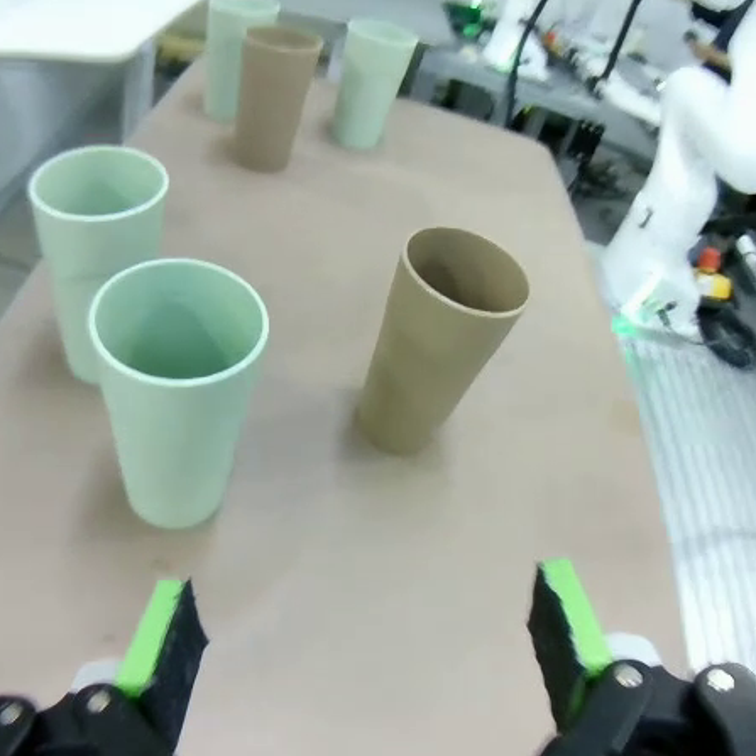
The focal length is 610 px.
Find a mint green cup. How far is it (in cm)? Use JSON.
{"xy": [178, 327], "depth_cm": 34.5}
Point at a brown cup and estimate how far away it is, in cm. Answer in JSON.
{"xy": [449, 322], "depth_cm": 34.6}
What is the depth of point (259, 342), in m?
0.289
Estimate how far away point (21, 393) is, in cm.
44.0
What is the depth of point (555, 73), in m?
1.837
